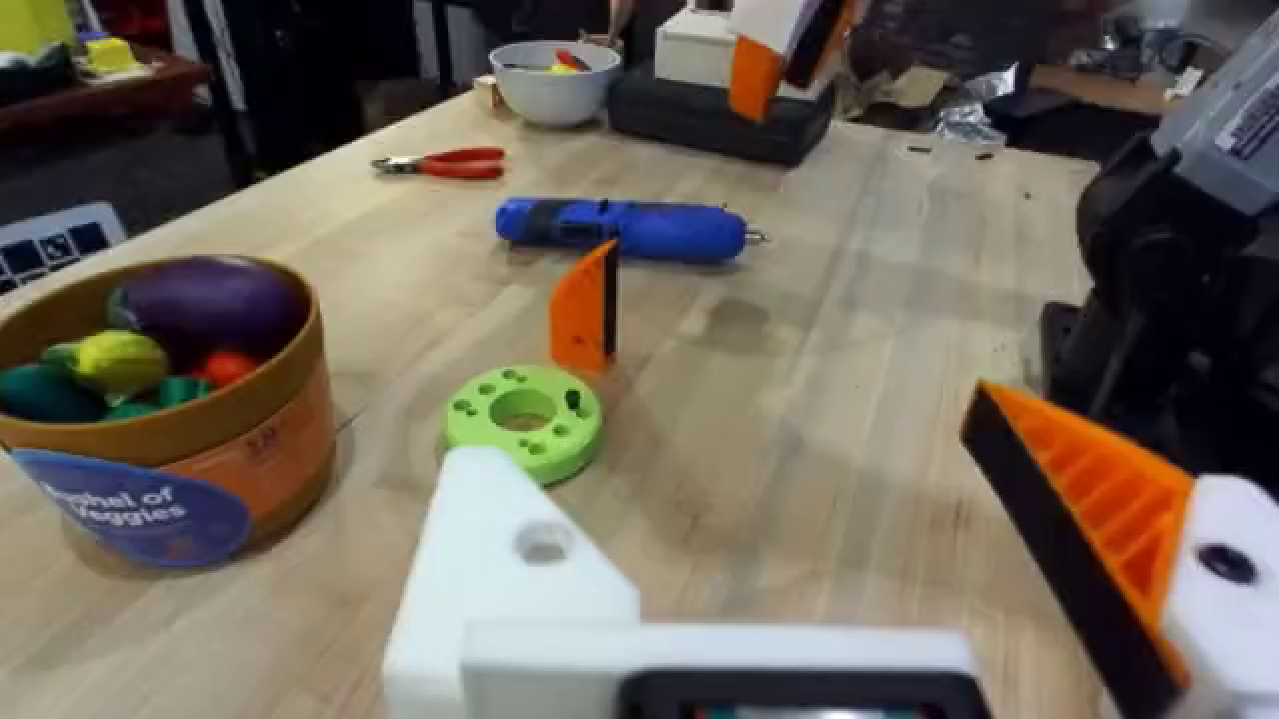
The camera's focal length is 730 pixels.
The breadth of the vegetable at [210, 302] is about 4.7 centimetres.
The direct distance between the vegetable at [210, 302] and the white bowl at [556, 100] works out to 54.4 centimetres.
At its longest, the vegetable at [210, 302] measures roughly 9.2 centimetres.
